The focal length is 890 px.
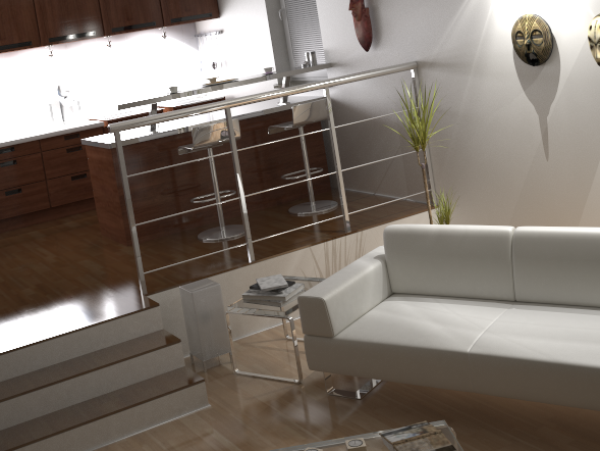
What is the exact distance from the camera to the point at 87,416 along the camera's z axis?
4.64 m

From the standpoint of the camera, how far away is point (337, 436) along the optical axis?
4436 millimetres

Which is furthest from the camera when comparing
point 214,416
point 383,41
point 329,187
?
point 329,187

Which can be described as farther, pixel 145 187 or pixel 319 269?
pixel 145 187

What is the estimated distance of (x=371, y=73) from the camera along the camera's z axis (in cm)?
613

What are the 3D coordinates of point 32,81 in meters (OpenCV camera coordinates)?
(-2.61, -1.38, 8.44)

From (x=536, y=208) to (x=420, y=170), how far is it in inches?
43.4

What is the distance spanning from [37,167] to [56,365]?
3.42 meters

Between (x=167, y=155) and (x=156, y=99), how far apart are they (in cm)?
49

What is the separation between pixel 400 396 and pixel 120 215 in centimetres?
283

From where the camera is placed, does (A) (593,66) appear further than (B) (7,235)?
No

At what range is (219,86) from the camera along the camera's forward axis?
6754 millimetres

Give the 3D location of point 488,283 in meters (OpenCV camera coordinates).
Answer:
(0.94, 0.28, 4.71)

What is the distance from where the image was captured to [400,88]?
6566 millimetres

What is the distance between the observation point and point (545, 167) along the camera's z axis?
5.59 meters

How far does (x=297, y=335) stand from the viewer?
227 inches

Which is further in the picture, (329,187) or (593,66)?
(329,187)

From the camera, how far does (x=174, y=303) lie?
18.3 feet

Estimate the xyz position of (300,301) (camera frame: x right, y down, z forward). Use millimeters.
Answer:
(-4, 372, 4630)

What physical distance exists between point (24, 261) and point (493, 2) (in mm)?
3870

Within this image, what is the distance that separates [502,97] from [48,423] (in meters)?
3.31

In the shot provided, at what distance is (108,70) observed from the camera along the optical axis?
8.82 metres

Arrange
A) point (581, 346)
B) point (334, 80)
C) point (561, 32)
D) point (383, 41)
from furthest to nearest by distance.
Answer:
point (383, 41) > point (334, 80) > point (561, 32) > point (581, 346)
